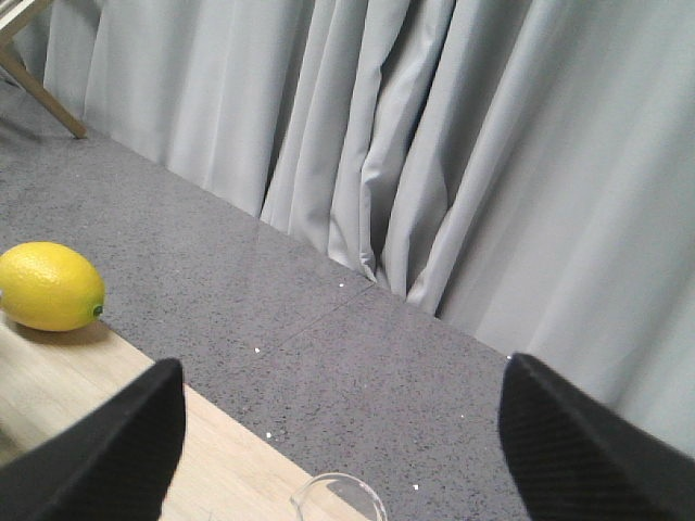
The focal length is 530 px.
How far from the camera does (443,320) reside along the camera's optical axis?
69.1 centimetres

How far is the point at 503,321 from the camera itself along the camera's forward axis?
64.7cm

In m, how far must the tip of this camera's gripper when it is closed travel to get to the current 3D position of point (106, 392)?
0.329

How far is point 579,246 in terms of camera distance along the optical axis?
1.869 feet

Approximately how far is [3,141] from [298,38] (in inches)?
17.35

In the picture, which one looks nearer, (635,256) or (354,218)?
(635,256)

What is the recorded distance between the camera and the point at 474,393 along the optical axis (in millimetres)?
546

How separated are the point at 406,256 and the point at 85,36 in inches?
24.73

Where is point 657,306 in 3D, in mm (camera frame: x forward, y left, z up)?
(550, -314, -59)

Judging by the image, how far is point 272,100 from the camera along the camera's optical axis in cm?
72.0

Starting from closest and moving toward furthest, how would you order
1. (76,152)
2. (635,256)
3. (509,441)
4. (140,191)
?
1. (509,441)
2. (635,256)
3. (140,191)
4. (76,152)

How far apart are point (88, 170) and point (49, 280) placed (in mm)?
410

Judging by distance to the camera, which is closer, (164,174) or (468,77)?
(468,77)

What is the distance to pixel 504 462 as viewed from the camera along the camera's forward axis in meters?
0.468

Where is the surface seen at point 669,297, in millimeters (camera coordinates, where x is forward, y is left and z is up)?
(545, -323, -50)

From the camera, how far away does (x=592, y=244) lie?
0.557m

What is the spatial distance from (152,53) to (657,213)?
69.8 cm

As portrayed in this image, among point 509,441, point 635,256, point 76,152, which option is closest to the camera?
point 509,441

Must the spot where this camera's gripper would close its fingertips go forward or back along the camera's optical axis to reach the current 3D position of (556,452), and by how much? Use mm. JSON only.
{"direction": "back", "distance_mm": 26}

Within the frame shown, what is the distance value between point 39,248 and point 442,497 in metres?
0.363

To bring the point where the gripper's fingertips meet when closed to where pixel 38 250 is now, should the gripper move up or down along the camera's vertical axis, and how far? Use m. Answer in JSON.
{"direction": "up", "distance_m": 0.031}

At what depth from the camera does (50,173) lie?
2.333 feet

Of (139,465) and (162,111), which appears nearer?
(139,465)

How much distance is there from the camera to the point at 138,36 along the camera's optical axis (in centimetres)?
79.2

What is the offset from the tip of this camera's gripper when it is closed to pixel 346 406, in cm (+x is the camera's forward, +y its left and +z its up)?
(35.5, 0.4, -10.8)

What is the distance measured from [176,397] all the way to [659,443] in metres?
0.084

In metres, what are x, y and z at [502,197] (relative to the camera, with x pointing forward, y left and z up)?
(0.625, -0.177, 0.061)
